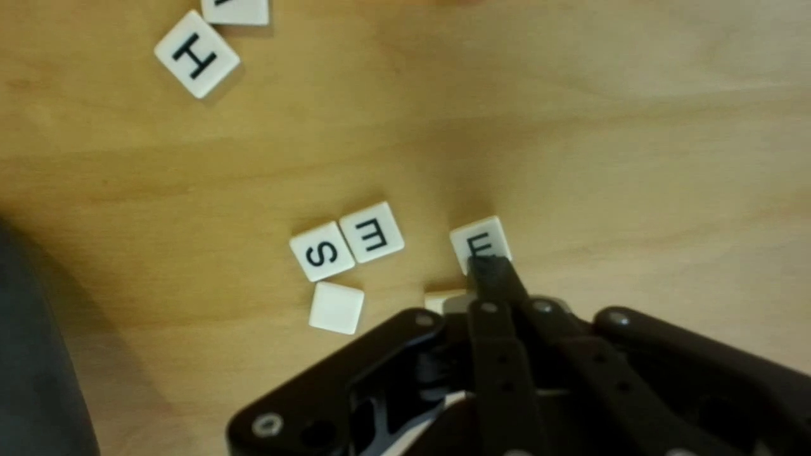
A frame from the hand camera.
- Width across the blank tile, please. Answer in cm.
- Approximately 1.9 cm.
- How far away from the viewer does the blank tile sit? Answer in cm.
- Approximately 17.9 cm.
